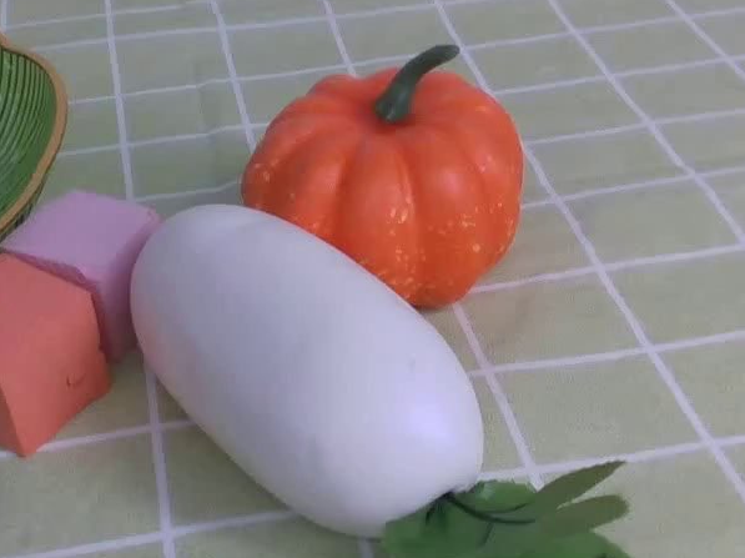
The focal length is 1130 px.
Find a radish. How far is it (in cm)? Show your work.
Position in the image: (308, 367)
Opposite edges: (228, 455), (380, 281)
Size in pixels = sqrt((380 - 228)^2 + (455 - 281)^2) = 231 px
True size: about 5.6 cm
Distance = focal length * true size / size in pixels = 1130 * 5.6 / 231 = 27.4 cm
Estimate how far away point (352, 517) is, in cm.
25.4
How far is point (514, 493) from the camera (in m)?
0.248
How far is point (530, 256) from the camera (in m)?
0.363
